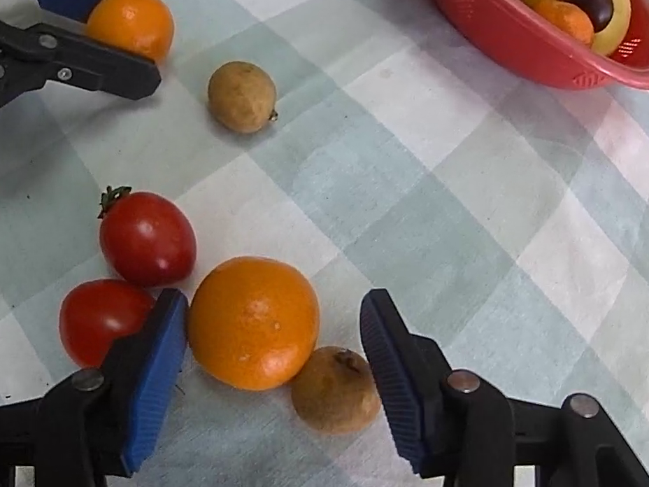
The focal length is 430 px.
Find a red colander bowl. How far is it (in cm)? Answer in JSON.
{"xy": [508, 31], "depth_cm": 16.7}
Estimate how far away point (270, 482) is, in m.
0.114
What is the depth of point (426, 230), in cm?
15.8
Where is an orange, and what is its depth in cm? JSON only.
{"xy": [252, 312], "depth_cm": 10.7}
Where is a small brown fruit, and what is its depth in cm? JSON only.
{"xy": [333, 394], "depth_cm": 10.7}
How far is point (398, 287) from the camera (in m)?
0.147
